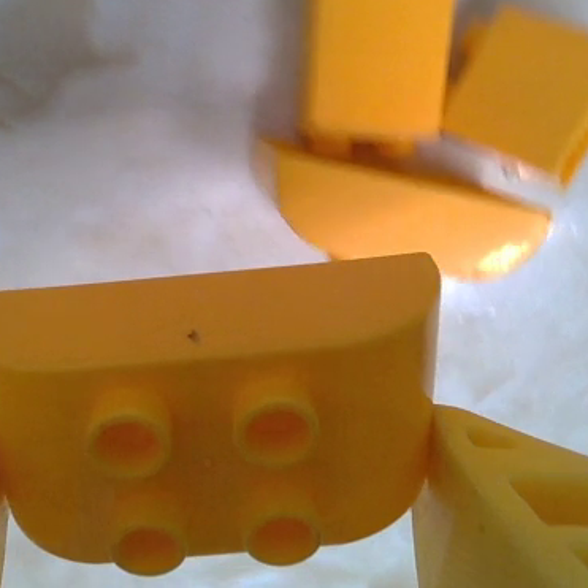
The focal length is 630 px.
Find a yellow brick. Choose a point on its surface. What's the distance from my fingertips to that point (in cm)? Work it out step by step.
Where the fingertips would meet: at (211, 440), depth ≈ 9.4 cm
Yellow brick: at (176, 417), depth ≈ 6.7 cm
Forward = object depth − fingertip depth = 6.7 − 9.4 = -2.7 cm
Right of the fingertips ≈ -0.4 cm
Down from the fingertips ≈ -1.2 cm
Distance = √(forward² + right² + down²) = √((-2.7)² + (-0.4)² + (-1.2)²) = 3.0 cm
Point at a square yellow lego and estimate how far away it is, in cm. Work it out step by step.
Pixel: (542, 81)
Edge pixels: (509, 155), (568, 24)
Size in pixels = √((568 − 509)² + (155 − 24)²) = 144 px
Actual size ≈ 3.1 cm
Depth = focal length × actual size ÷ size in pixels = 630 × 3.1 ÷ 144 = 13.6 cm
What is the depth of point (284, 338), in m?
0.067
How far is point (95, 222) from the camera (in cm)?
16.0
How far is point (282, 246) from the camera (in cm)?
16.5
